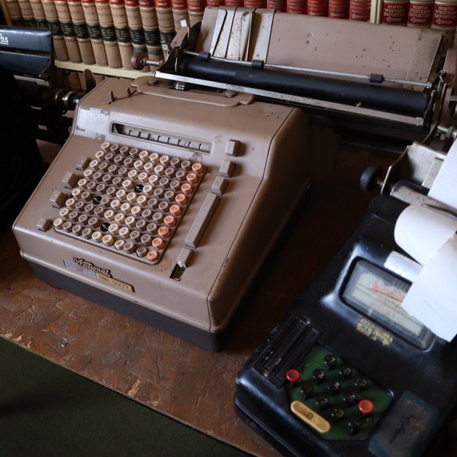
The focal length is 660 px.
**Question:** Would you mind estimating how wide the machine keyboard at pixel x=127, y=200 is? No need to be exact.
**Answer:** 18 cm

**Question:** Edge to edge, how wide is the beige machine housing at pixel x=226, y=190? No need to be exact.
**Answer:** 37 cm

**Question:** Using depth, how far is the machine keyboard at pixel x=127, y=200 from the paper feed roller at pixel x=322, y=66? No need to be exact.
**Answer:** 31 cm

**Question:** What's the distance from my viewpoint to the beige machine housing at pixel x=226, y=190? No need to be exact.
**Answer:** 78 cm

